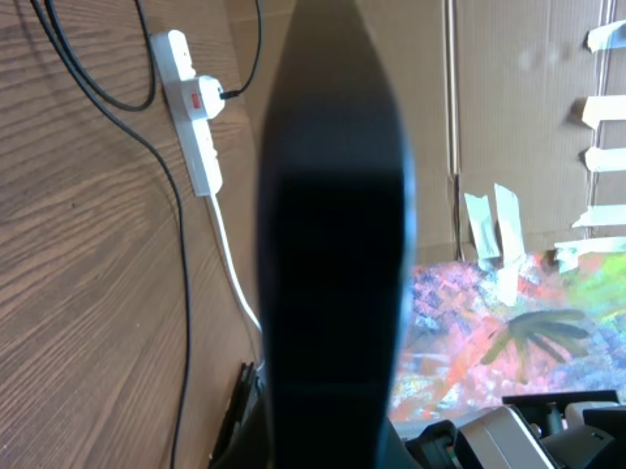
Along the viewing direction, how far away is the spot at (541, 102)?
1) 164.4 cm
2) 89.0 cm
2
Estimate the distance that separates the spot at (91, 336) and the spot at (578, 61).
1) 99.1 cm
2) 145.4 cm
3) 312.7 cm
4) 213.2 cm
1
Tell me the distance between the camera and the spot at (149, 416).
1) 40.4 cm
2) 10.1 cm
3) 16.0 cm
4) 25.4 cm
1
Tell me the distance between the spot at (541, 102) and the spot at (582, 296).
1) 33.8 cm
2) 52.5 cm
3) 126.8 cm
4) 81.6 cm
2
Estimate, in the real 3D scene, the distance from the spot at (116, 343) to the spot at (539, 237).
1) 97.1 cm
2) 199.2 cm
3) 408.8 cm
1
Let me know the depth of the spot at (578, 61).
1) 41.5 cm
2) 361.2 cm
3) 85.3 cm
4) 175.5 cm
3
